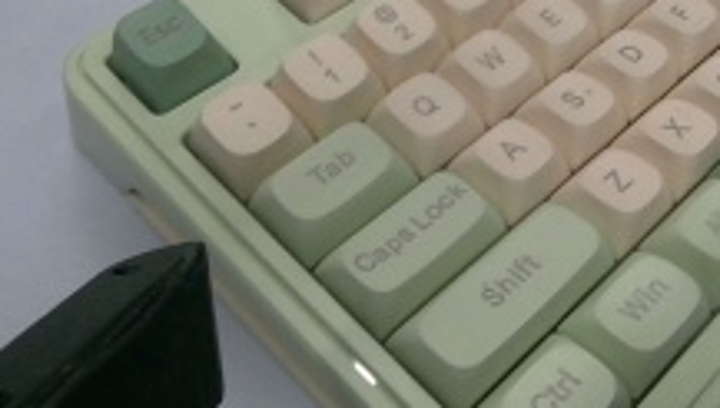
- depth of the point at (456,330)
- I'd estimate 11.7 cm.
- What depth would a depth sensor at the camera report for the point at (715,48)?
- Roughly 15.4 cm.
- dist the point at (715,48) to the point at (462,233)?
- Looks like 7.9 cm.
